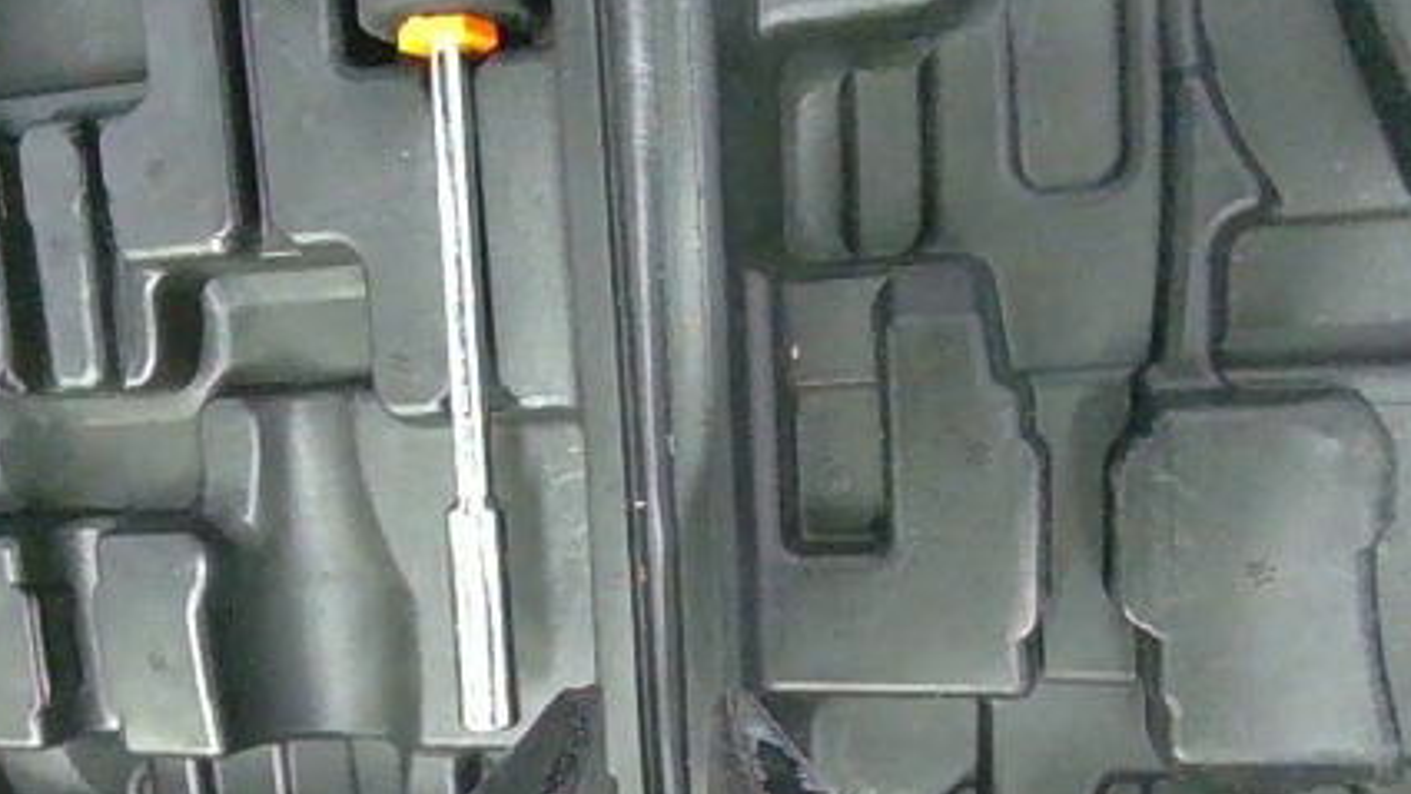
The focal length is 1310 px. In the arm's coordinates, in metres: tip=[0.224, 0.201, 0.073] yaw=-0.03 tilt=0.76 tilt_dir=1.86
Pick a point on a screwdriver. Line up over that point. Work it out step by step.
Screwdriver: at (443, 44)
Going straight down, the gripper lands at: (735, 647)
Error right in the picture ≈ -0.043 m
Error up in the picture ≈ 0.085 m
Picture right, in the arm's axes = (cos(yaw), sin(yaw)) = (cos(-0.03), sin(-0.03)) = (1.000, -0.030)
Picture up, in the arm's axes = (-sin(yaw), cos(yaw)) = (0.030, 1.000)
Move = error right · picture right + error up · picture up = -0.043 · (1.000, -0.030) + 0.085 · (0.030, 1.000) = (-0.040, 0.086) m
Goal = tip + move = (0.224, 0.201) + (-0.040, 0.086) = (0.184, 0.287) m
Length of the move = √((-0.040)² + 0.086²) = 0.095 m
Lined up to begin with (within 0.02 m)? 0.095 ≥ 0.02, so no
